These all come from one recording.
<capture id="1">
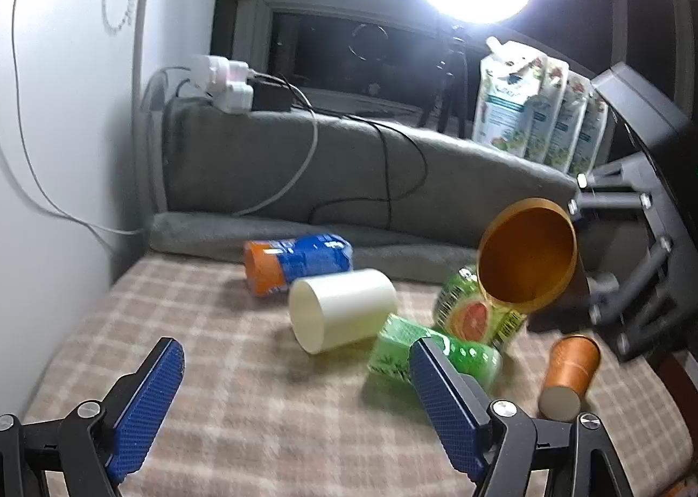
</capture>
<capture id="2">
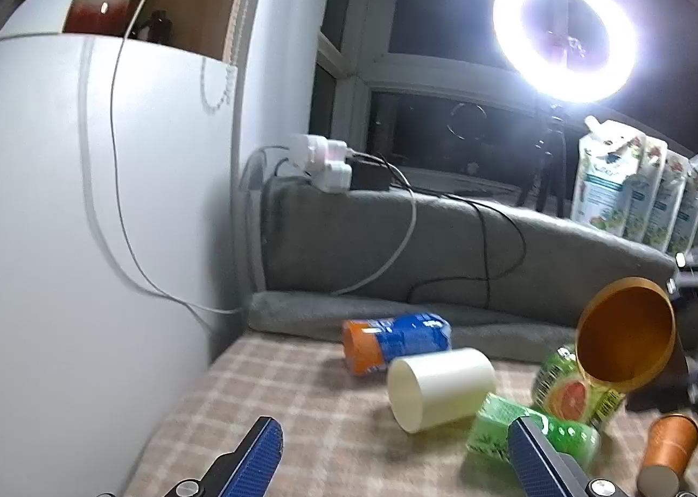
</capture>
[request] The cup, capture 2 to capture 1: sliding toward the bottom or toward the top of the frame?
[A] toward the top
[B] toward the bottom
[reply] A
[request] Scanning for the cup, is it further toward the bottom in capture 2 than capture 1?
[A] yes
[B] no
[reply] A
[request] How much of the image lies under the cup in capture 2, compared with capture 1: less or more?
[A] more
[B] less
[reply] B
